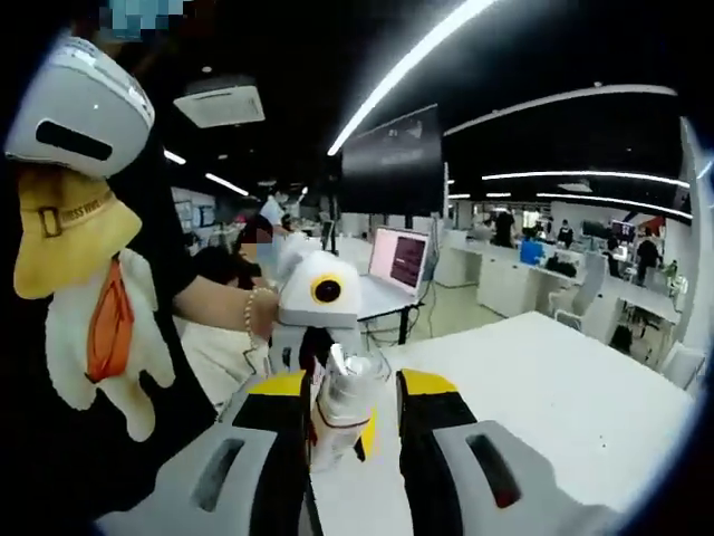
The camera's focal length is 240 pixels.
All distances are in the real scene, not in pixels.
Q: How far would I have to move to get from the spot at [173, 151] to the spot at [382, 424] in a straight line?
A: ~17.0 feet
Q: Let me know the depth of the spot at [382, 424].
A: ~1.4 feet
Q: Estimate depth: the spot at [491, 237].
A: ~13.2 feet
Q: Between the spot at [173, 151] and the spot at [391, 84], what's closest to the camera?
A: the spot at [391, 84]
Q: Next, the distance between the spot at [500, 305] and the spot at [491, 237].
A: ~6.6 feet
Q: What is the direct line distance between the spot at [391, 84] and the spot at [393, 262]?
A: ~6.4 feet
